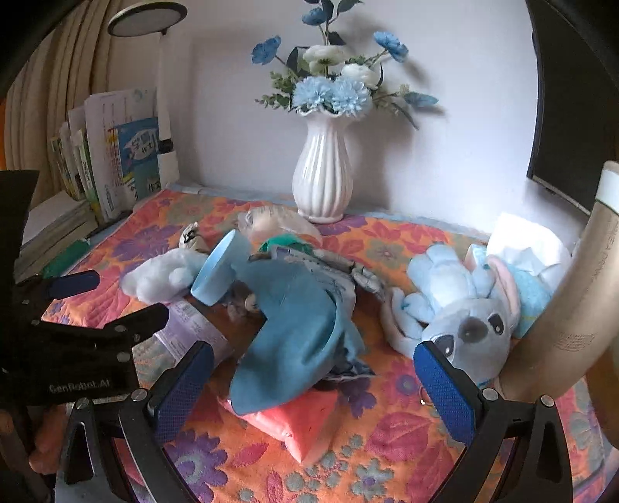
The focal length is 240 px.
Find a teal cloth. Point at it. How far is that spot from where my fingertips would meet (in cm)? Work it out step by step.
Where the fingertips would meet: pixel (314, 340), depth: about 12.9 cm
Teal cloth: pixel (306, 331), depth: about 11.8 cm
Forward = object depth - fingertip depth = 11.8 - 12.9 = -1.1 cm
Right of the fingertips: about -0.4 cm
Down from the fingertips: about -0.8 cm
Distance = sqrt(forward^2 + right^2 + down^2) = sqrt((-1.1)^2 + (-0.4)^2 + (-0.8)^2) = 1.4 cm
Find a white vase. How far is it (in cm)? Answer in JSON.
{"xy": [323, 178], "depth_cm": 30.9}
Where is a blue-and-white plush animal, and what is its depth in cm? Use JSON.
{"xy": [469, 311], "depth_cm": 14.2}
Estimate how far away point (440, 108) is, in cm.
30.0
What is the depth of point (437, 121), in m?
0.317
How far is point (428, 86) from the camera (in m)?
0.281
